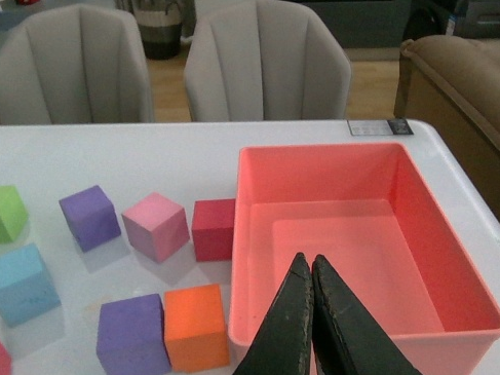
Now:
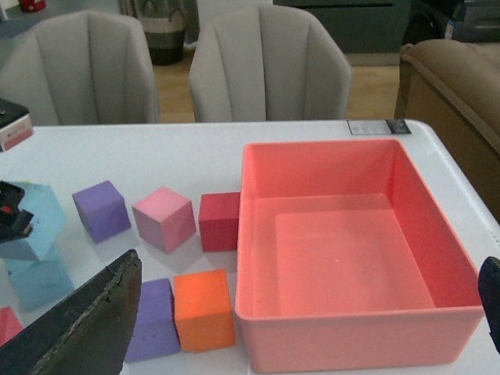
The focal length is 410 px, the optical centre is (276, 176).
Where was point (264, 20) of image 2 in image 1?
[262, 14]
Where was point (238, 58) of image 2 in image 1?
[235, 54]
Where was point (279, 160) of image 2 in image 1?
[277, 165]
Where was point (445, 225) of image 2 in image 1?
[452, 238]
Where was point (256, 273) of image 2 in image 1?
[252, 285]
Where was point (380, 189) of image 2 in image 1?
[382, 194]
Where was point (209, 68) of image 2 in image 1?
[205, 64]
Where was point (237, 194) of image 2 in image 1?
[232, 201]
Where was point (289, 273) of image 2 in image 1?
hidden
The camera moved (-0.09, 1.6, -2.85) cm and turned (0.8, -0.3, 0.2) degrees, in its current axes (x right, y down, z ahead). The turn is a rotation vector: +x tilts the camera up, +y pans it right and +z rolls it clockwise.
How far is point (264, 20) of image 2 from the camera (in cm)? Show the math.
In image 1: (262, 14)
Lens distortion: small
Corrected for the turn = (262, 14) rotated by (-0.8, 0.3, -0.2) degrees = (264, 21)
Shift in y = 21 - 20 = 1 px, too small to triangulate
Depth ~ 119.5 cm
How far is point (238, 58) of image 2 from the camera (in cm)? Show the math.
In image 1: (235, 54)
Lens distortion: small
Corrected for the turn = (235, 54) rotated by (-0.8, 0.3, -0.2) degrees = (237, 60)
Shift in y = 60 - 58 = 2 px, too small to triangulate
Depth ~ 119.4 cm
